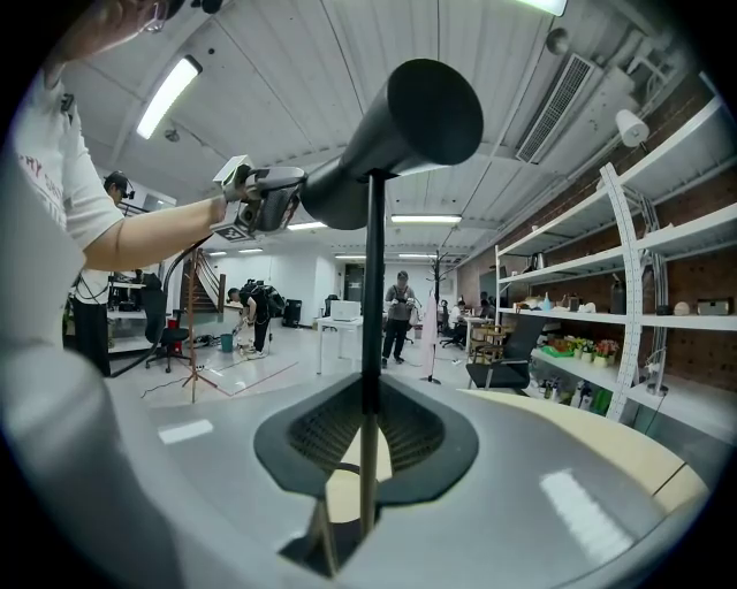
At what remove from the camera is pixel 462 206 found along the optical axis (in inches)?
114.12

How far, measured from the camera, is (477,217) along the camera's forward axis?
3246 millimetres

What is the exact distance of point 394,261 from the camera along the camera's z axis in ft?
15.46

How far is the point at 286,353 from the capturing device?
2870mm

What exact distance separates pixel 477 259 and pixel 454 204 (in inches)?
96.36

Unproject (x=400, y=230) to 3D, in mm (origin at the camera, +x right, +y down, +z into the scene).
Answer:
(688, -1505, 4170)

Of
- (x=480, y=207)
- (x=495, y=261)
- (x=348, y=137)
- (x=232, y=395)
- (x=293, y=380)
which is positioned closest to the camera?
(x=232, y=395)

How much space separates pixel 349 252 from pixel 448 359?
366.9cm

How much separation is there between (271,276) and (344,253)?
2.52 m

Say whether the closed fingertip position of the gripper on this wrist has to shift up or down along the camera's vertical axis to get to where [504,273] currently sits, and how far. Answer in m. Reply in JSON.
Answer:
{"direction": "up", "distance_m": 0.330}

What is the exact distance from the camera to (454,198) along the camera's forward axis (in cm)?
270.2

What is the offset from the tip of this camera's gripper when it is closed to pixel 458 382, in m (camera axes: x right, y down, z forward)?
(1.176, 1.191, 1.948)

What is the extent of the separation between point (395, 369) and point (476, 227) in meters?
3.31

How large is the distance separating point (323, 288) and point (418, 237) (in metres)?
3.06

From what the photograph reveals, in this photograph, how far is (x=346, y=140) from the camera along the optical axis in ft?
5.48

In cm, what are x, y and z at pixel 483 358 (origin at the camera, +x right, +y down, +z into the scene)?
(184.8, 113.1, 251.7)

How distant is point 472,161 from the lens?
1.78 m

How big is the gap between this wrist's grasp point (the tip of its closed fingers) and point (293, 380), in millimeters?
2386

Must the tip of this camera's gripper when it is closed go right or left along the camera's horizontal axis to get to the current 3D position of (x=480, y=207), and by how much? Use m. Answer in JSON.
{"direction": "right", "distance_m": 2.087}

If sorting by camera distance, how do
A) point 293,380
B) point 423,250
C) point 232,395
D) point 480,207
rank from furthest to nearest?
point 423,250
point 480,207
point 293,380
point 232,395

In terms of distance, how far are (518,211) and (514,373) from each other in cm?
311.9

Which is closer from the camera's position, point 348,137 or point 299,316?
point 348,137

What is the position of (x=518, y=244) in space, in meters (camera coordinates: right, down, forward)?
(1.838, -0.585, 1.769)

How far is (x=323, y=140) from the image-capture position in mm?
1652

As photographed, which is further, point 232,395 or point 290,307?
point 290,307

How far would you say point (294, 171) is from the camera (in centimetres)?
23.3

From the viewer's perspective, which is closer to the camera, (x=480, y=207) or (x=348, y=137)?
(x=348, y=137)
